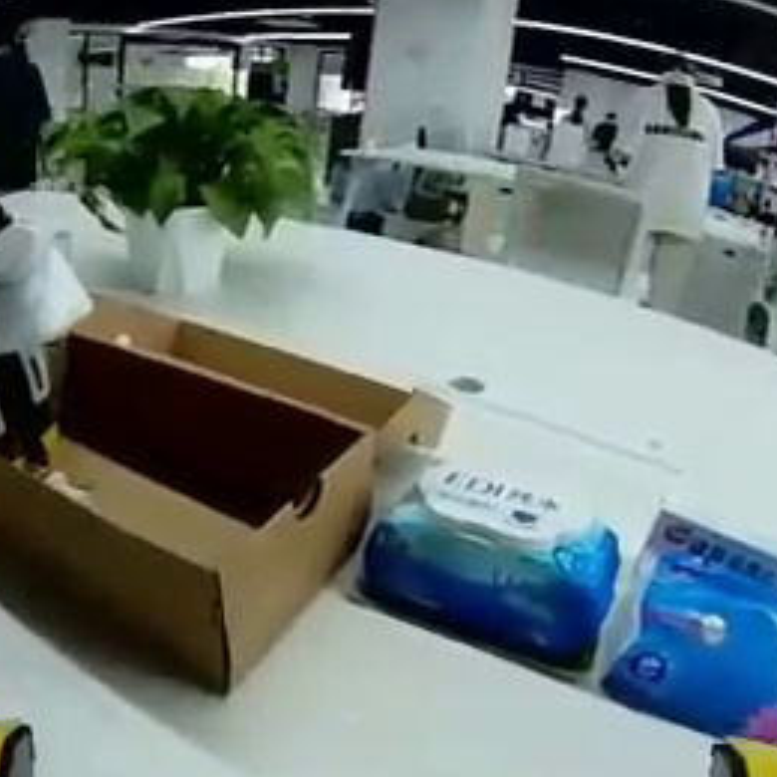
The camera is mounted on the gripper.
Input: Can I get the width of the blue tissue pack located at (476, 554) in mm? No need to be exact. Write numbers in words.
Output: ninety-eight millimetres
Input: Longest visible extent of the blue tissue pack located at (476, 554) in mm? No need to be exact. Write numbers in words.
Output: one hundred forty-two millimetres
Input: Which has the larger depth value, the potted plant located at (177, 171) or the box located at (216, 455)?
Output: the potted plant
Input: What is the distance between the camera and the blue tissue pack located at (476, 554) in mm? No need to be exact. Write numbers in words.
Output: three hundred fifty-one millimetres
